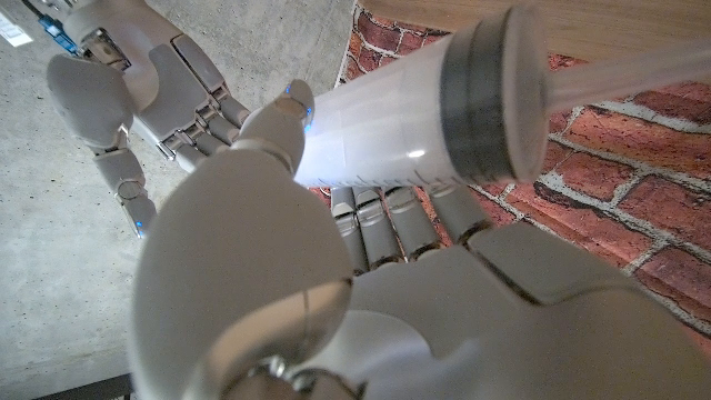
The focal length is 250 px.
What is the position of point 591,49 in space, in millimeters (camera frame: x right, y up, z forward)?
(382, 229, 391)

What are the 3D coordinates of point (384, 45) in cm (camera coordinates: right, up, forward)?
(11.6, 49.2, 81.6)

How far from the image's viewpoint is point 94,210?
0.691 meters

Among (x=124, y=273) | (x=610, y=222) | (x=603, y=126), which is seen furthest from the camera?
(x=124, y=273)

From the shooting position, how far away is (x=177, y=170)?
752 mm

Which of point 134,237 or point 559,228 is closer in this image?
point 559,228

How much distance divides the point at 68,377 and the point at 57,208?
0.697 meters

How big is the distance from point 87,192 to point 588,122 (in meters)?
1.145

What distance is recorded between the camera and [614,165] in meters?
0.383

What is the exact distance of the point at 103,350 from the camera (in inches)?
37.01

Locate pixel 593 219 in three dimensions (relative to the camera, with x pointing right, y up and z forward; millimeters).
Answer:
(377, -18, 381)

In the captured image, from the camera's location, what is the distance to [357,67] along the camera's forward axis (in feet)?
2.907

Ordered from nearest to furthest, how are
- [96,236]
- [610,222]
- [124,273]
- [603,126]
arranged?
[610,222]
[603,126]
[96,236]
[124,273]

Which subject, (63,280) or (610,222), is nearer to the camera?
(610,222)

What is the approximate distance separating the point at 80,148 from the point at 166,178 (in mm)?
184

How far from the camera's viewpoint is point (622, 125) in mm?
396

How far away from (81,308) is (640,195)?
1412 millimetres

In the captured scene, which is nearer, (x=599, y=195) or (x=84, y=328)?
(x=599, y=195)

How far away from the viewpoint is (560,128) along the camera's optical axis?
0.460 m

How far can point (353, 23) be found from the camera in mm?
836

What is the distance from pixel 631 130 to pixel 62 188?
119.6 cm

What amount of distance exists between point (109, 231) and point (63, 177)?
18.3cm

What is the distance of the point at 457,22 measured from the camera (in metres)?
0.543
